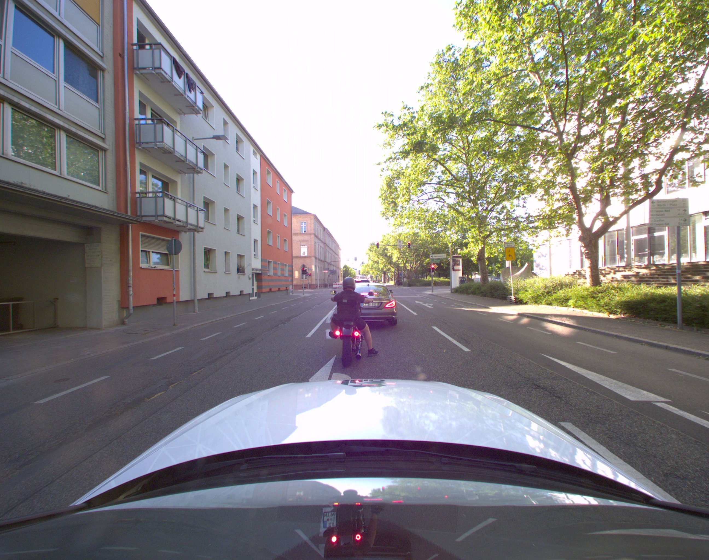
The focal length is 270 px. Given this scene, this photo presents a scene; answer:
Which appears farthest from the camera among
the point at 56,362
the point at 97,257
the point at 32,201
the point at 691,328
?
the point at 97,257

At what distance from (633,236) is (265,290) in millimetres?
30676

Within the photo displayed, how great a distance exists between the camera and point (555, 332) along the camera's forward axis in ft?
24.9

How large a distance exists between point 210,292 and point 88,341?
25.0 feet

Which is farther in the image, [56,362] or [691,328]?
[691,328]

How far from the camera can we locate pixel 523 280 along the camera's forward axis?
17095 mm

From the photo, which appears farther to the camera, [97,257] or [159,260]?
[159,260]

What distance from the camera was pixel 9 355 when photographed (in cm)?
590

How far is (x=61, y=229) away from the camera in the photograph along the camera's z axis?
8.22 m

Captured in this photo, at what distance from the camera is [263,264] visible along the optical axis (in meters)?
22.6

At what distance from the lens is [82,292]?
906 cm

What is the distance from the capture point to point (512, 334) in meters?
7.29

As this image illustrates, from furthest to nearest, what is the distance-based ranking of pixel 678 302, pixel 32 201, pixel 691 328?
pixel 678 302, pixel 691 328, pixel 32 201

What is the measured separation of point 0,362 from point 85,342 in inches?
68.2

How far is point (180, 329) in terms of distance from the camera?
30.5 ft

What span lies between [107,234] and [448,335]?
1154 cm

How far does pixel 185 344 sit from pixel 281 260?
832 inches

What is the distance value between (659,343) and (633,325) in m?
2.04

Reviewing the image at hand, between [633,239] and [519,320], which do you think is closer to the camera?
[519,320]

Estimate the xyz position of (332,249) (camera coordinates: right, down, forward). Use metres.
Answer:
(-7.59, -8.15, 75.57)

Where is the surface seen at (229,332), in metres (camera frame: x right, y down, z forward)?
(-4.17, 1.70, 8.49)

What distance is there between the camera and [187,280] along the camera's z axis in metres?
12.9

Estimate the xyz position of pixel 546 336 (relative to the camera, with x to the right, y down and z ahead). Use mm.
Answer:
(4943, 1519, 7021)
